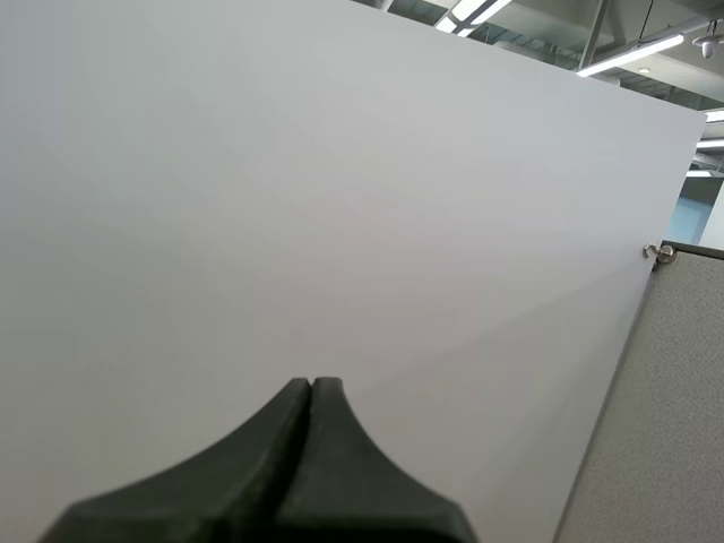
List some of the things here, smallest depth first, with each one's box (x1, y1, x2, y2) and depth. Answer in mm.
- white partition panel: [0, 0, 703, 543]; 413 mm
- gray fabric cubicle partition: [555, 247, 724, 543]; 471 mm
- metal clamp: [643, 243, 676, 264]; 496 mm
- fluorescent ceiling light: [577, 34, 684, 77]; 2758 mm
- fluorescent ceiling light: [436, 17, 456, 33]; 2927 mm

